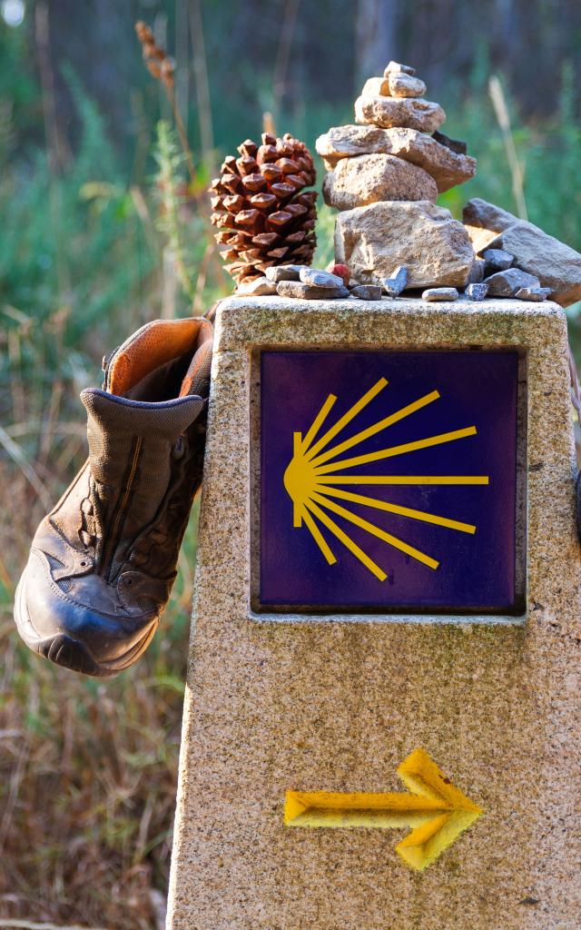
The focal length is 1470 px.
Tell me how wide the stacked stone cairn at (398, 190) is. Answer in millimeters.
My estimate is 118 mm.
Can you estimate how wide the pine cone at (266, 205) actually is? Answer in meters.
0.08 m
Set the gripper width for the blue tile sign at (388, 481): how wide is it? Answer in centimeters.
That'd be about 19 cm.
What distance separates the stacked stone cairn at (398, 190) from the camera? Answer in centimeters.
Looks like 117 cm.
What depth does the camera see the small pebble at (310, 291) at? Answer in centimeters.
110 cm or so.
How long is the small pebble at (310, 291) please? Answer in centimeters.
I'd say 5 cm.
